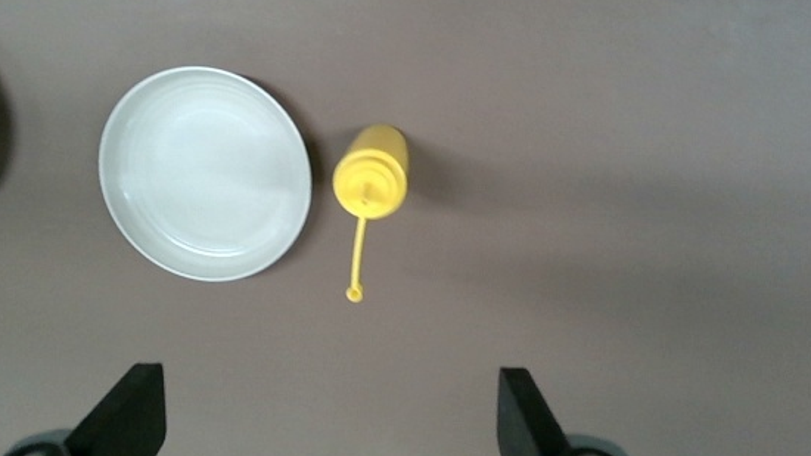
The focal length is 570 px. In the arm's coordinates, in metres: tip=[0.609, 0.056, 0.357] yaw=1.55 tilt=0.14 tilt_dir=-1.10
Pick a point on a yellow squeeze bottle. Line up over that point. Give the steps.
Yellow squeeze bottle: at (372, 176)
Where the gripper would land: (395, 203)
Error right in the picture ≈ -0.014 m
Error up in the picture ≈ 0.020 m
Picture right, in the arm's axes = (cos(yaw), sin(yaw)) = (cos(1.55), sin(1.55)) = (0.021, 1.000)
Picture up, in the arm's axes = (-sin(yaw), cos(yaw)) = (-1.000, 0.021)
Move = error right × picture right + error up × picture up = -0.014 × (0.021, 1.000) + 0.020 × (-1.000, 0.021) = (-0.020, -0.014) m
New position = tip + move = (0.609, 0.056) + (-0.020, -0.014) = (0.589, 0.042) m
Distance to move = √((-0.020)² + (-0.014)²) = 0.024 m
Lined up already (within 0.02 m)? 0.024 ≥ 0.02, so no
